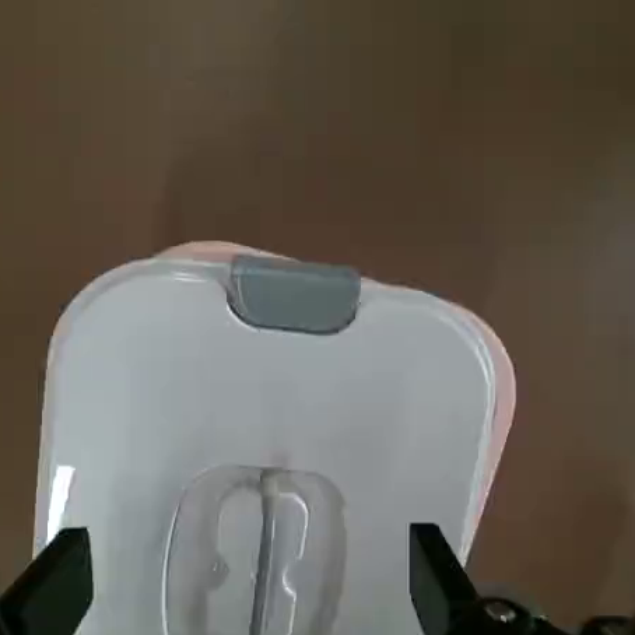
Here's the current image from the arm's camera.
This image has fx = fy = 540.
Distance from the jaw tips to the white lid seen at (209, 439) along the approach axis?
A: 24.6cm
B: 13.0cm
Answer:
B
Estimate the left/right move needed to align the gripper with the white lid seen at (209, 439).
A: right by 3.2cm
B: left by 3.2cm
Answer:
B
